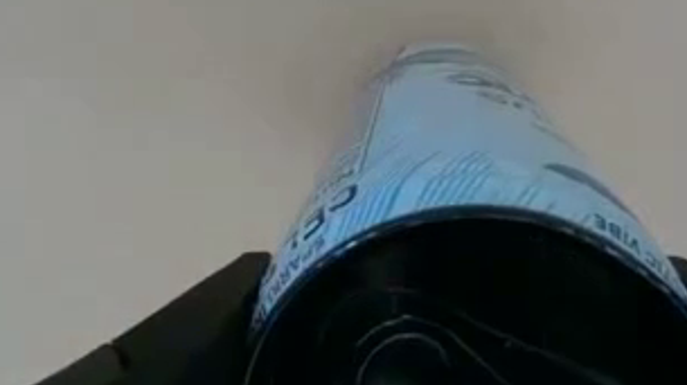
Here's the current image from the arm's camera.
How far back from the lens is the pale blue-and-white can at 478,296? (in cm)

8.1 cm.

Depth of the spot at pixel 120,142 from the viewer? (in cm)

23.2 cm.

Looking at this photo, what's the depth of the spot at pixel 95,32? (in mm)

221 mm.

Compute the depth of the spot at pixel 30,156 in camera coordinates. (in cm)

23.4 cm.

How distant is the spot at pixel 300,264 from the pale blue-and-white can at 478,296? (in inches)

0.8 in.

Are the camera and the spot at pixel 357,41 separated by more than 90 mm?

Yes.

